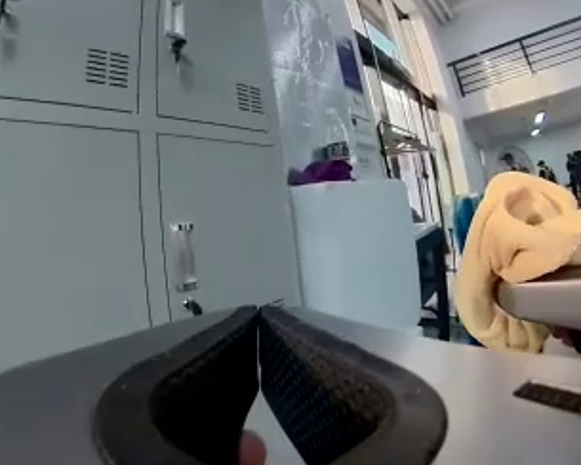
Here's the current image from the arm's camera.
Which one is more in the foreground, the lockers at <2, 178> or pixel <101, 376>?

Pixel <101, 376>

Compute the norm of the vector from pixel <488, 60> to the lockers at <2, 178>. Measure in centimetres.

Roughly 714.4 centimetres

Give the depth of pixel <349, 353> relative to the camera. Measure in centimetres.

Roughly 8.3 centimetres

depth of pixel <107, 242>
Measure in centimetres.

Roughly 34.9 centimetres

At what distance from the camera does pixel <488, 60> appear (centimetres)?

Roughly 469.9 centimetres

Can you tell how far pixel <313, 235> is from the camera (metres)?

Roughly 0.631 metres

